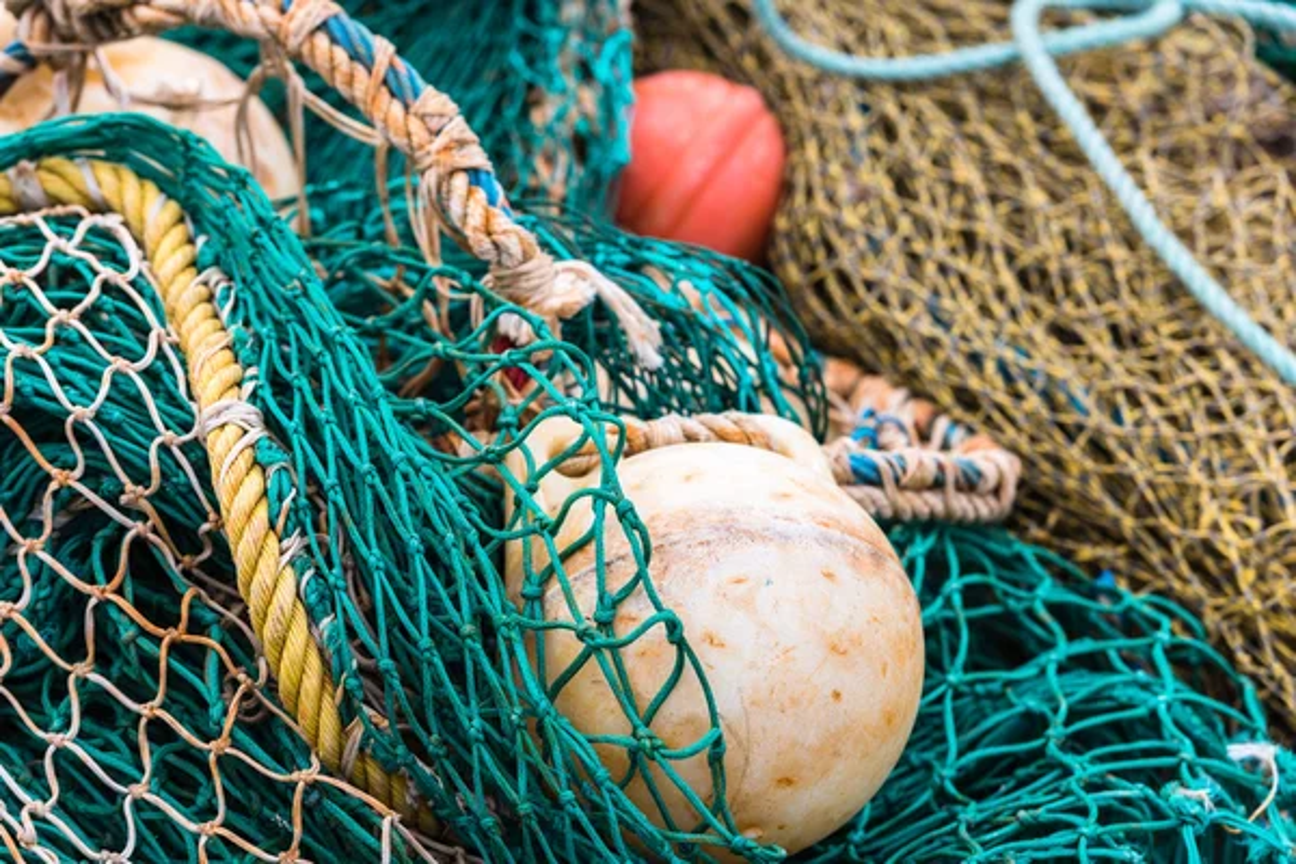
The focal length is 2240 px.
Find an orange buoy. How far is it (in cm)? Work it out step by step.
Position in the image: (703, 163)
Endpoints: (677, 72), (726, 253)
Size in pixels = √((726 − 677)² + (253 − 72)²) = 188 px
True size ≈ 14.0 cm
Distance from the camera = focal length × true size / size in pixels = 2240 × 14.0 / 188 = 166.8 cm
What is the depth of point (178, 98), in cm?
141.1
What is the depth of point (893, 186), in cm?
162.8
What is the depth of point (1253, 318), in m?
1.526
